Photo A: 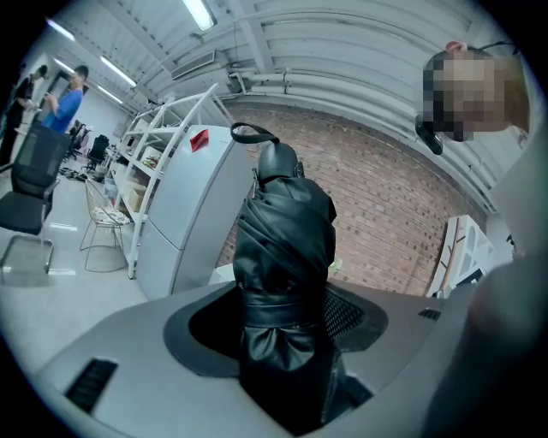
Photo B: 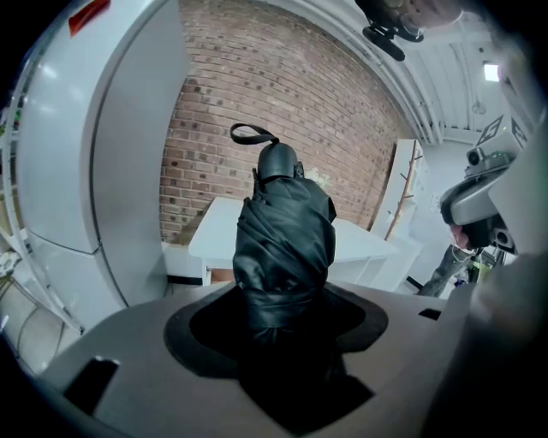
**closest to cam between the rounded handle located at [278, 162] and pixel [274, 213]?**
pixel [274, 213]

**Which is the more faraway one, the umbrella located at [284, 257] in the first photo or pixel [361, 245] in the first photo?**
pixel [361, 245] in the first photo

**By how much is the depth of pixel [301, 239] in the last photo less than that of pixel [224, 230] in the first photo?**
103.6 cm

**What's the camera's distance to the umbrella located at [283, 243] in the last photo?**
approx. 6.8 cm

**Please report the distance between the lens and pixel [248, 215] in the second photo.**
approx. 7.7 cm

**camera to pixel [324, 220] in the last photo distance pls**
approx. 7.7 cm

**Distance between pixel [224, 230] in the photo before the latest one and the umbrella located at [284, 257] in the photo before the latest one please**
approx. 112.5 cm

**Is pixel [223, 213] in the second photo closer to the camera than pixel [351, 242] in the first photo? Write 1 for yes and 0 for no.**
1

